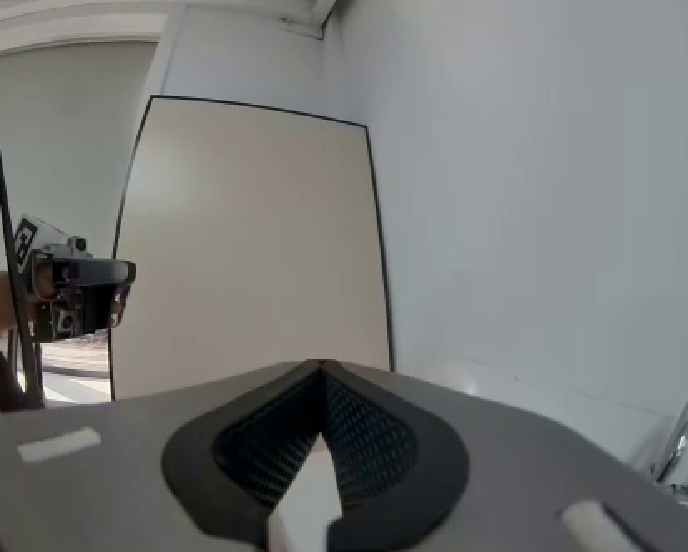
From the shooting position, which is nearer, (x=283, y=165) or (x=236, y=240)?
(x=236, y=240)

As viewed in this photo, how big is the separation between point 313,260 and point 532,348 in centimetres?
65.4

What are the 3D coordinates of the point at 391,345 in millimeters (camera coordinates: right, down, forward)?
(175, 257, 922)

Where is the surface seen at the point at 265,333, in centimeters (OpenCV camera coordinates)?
(-23.9, 18.0, 74.6)

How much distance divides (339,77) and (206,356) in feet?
4.855

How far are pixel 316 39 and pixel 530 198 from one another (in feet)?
5.494

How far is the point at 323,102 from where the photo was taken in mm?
1236

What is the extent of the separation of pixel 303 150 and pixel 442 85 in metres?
0.530

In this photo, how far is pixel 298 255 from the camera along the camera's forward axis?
0.807 meters

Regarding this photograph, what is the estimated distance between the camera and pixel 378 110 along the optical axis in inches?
35.59

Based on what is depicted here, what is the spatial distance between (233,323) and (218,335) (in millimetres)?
56

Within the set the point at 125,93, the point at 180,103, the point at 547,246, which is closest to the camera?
the point at 547,246

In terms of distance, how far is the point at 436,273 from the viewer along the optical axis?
72.8cm

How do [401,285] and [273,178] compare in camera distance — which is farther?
[401,285]

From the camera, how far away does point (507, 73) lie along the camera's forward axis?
1.394 ft

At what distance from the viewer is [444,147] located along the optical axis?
647 mm

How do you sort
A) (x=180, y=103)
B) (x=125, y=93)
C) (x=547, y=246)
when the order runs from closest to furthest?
(x=547, y=246)
(x=180, y=103)
(x=125, y=93)

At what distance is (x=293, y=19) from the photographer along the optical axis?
108.0 centimetres

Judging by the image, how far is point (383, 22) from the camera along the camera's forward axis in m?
0.778

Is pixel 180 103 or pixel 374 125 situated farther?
pixel 374 125

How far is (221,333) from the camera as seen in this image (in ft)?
2.274

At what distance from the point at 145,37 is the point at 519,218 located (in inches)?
85.40

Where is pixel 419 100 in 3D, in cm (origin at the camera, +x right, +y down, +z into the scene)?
(26.5, -57.8, 69.8)
